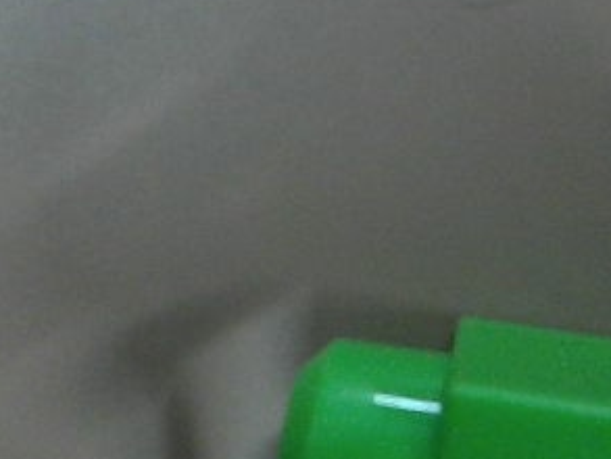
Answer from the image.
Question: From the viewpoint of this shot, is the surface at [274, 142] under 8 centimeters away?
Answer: nope

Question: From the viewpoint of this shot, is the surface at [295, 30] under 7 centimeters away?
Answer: nope

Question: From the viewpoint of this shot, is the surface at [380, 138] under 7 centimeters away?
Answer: nope

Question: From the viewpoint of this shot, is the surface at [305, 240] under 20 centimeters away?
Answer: yep

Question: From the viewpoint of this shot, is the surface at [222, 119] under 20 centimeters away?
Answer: yep

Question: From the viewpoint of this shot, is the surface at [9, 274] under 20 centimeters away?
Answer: yep

